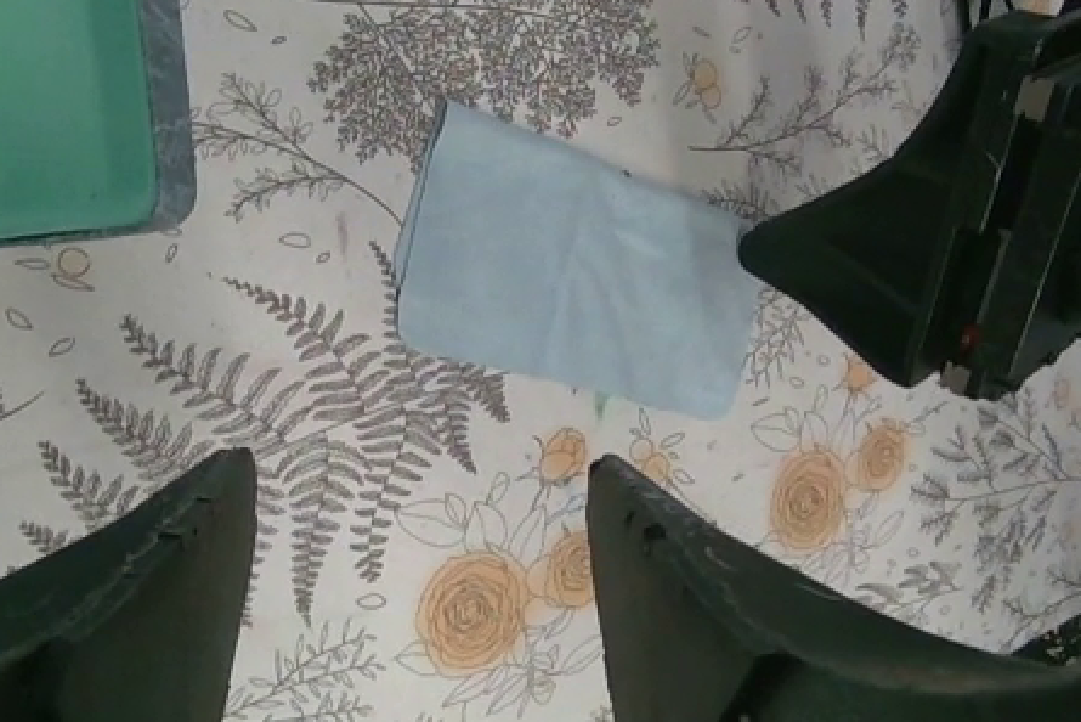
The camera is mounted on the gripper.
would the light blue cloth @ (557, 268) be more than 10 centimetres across nope
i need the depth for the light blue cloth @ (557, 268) Roughly 30.0 centimetres.
